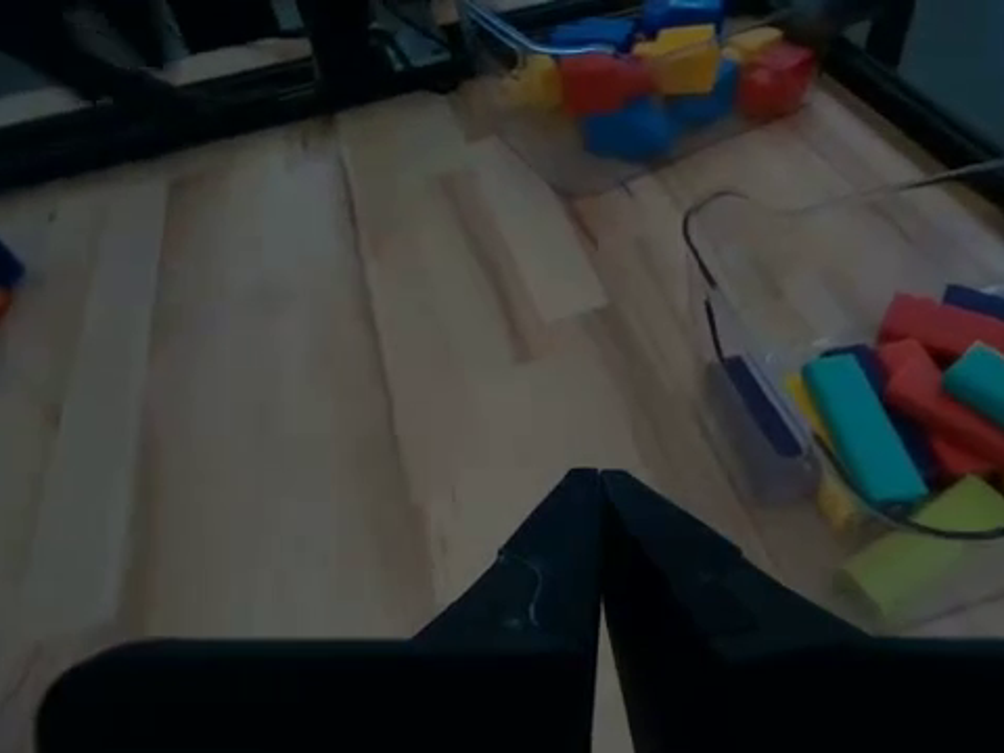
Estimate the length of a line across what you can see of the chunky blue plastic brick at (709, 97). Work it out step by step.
Real size ≈ 5.8 cm
Endpoints: (676, 122), (738, 77)
Size in the image = √((738 - 676)² + (122 - 77)²) = 77 px
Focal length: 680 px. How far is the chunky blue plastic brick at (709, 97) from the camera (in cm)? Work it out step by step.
Distance = focal length × real size / size in the image = 680 × 5.8 / 77 = 51.2 cm
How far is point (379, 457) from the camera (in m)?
0.345
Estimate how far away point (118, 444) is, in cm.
36.7
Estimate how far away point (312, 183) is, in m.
0.513
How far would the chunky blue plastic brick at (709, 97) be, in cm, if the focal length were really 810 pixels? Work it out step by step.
Distance = focal length × real size / size in the image = 810 × 5.8 / 77 = 61.0 cm
